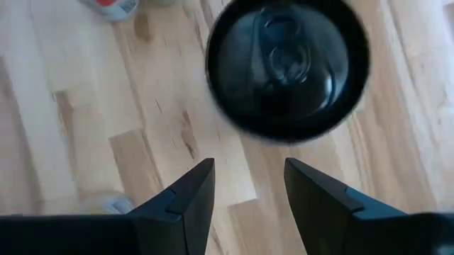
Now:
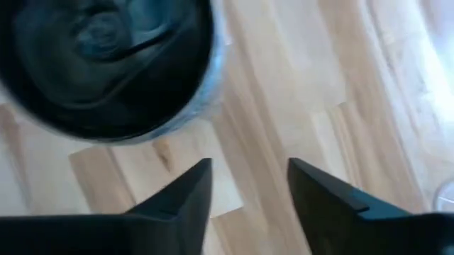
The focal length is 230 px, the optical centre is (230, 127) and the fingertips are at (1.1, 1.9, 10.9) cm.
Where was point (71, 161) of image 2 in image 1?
[111, 143]
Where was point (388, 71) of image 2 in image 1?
[409, 82]
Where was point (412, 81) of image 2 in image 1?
[434, 93]
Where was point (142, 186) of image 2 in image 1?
[169, 170]
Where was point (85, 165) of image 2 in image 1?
[122, 147]
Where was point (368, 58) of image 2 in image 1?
[390, 69]
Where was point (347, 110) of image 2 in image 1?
[364, 118]
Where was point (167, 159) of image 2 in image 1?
[192, 148]
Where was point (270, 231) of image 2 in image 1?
[281, 225]
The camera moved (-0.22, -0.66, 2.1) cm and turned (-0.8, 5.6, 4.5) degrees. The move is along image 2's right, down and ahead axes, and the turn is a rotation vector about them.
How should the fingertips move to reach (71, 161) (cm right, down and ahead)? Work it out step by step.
Match in image 1: (111, 143)
Lens distortion: small
With the camera's turn undone = (111, 143) rotated by (0.8, -5.6, -4.5) degrees = (83, 151)
Disparity in x = 83 - 71 = 12 px
Pixels from centre = 83 - 230 = -147 px
Depth = (focal length * move right - pixels from centre * move ahead) / disparity = (230 * (-0.22) - (-147) * 2.1) / 12 = (-50.6 - (-308.7)) / 12 = 258.1 / 12 = 21.5 cm
Right of the camera ~ -15.1 cm
Down from the camera ~ 3.2 cm
Offset = (right, down, depth) - fingertips = (-15.1, 3.2, 21.5) - (1.1, 1.9, 10.9) = (-16.2, 1.3, 10.6) cm
Would the fingertips close on that exact spot? no
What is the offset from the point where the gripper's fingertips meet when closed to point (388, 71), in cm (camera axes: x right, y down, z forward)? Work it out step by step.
Match in image 1: (409, 82)
Lens distortion: small
With the camera's turn undone = (409, 82) rotated by (0.8, -5.6, -4.5) degrees = (372, 70)
Disparity in x = 372 - 388 = -16 px
Pixels from centre = 372 - 230 = 142 px
Depth = (focal length * move right - pixels from centre * move ahead) / disparity = (230 * (-0.22) - 142 * 2.1) / (-16) = (-50.6 - 298.2) / (-16) = -348.8 / (-16) = 21.8 cm
Right of the camera ~ 15.1 cm
Down from the camera ~ -5.4 cm
Offset = (right, down, depth) - fingertips = (15.1, -5.4, 21.8) - (1.1, 1.9, 10.9) = (14.0, -7.3, 10.9) cm
Would the fingertips close on that exact spot? no
